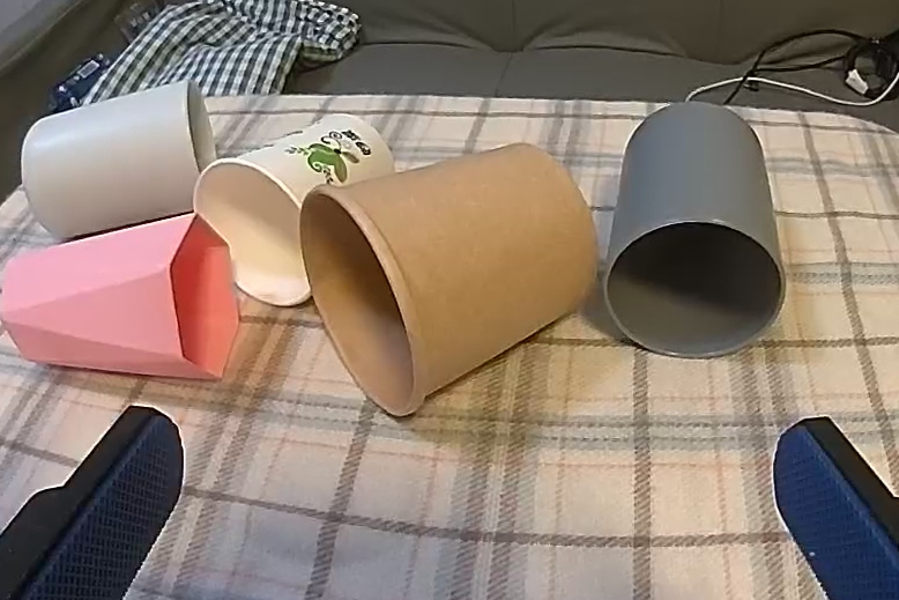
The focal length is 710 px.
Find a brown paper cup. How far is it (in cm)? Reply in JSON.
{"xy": [439, 265], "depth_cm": 22.6}
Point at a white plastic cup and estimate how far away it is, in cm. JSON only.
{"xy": [247, 198], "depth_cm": 29.4}
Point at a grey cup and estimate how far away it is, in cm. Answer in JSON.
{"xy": [690, 271], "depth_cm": 31.3}
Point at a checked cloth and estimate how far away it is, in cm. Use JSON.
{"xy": [202, 30], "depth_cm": 91.9}
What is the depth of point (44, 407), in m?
0.26
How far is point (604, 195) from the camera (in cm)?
37.2
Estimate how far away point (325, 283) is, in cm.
28.9
